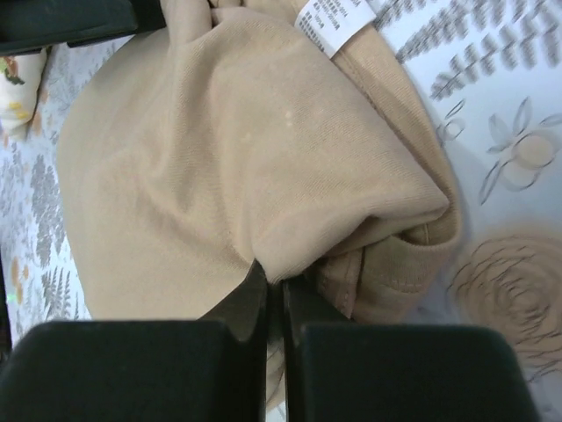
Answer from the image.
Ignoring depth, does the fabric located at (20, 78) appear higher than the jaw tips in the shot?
Yes.
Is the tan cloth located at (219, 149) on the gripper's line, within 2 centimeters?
No.
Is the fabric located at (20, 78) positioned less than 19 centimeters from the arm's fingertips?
No.
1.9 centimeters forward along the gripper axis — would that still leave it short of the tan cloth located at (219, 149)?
Yes.
